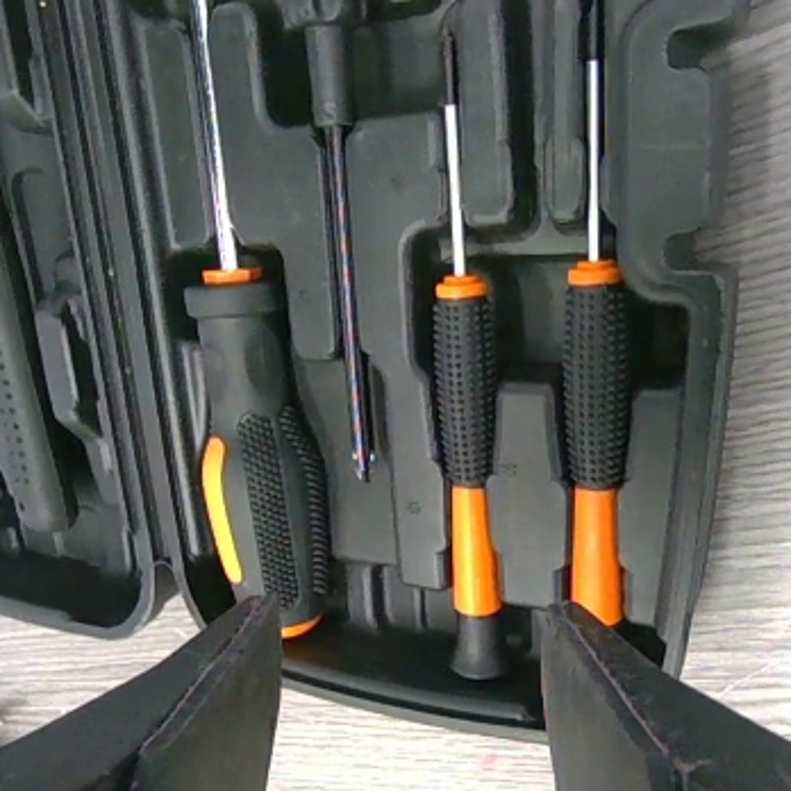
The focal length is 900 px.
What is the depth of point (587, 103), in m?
0.165
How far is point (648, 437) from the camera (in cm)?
17.8
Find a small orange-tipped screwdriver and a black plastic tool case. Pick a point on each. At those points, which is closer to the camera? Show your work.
Small orange-tipped screwdriver: pixel (598, 339), depth ≈ 17.5 cm
Black plastic tool case: pixel (73, 44), depth ≈ 21.2 cm
Comparison: 17.5 < 21.2
Closer to the camera: small orange-tipped screwdriver
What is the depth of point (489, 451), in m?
0.198
